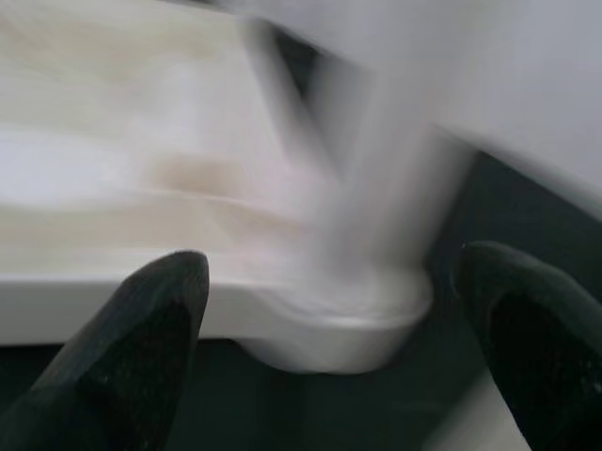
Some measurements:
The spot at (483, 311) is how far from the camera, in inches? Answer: Looks like 3.3 inches.
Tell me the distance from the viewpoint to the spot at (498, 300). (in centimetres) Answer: The camera is 8.0 centimetres from the spot at (498, 300).
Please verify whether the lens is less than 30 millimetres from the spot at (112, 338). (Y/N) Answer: N.
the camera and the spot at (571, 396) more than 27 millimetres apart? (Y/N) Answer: Y.
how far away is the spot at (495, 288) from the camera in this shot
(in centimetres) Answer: About 8.2 centimetres from the camera.
